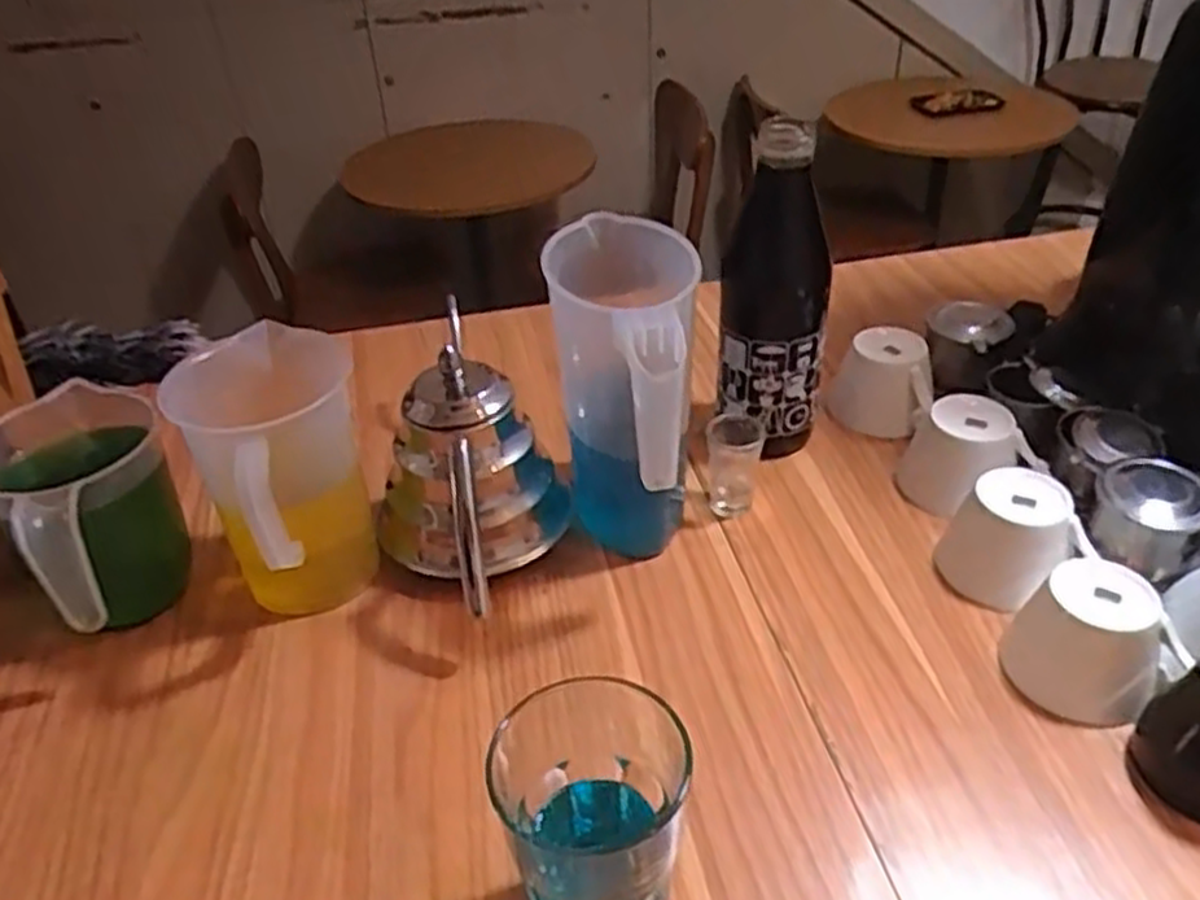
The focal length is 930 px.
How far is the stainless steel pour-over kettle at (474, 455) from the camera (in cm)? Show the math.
Endpoints: (450, 296), (450, 580)
Real size ≈ 19.9 cm
Size in pixels = 580 - 296 = 284 px
Depth = focal length * real size / size in pixels = 930 * 19.9 / 284 = 65.2 cm
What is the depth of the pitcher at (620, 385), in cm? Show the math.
Endpoints: (620, 215), (620, 555)
Real size ≈ 23.6 cm
Size in pixels = 555 - 215 = 340 px
Depth = focal length * real size / size in pixels = 930 * 23.6 / 340 = 64.6 cm
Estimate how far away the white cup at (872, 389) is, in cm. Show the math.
Endpoints: (879, 326), (879, 438)
Real size ≈ 9.6 cm
Size in pixels = 438 - 326 = 112 px
Depth = focal length * real size / size in pixels = 930 * 9.6 / 112 = 79.7 cm
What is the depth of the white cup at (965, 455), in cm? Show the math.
Endpoints: (897, 489), (1013, 415)
Real size ≈ 10.5 cm
Size in pixels = sqrt((1013 - 897)^2 + (489 - 415)^2) = 138 px
Depth = focal length * real size / size in pixels = 930 * 10.5 / 138 = 70.8 cm
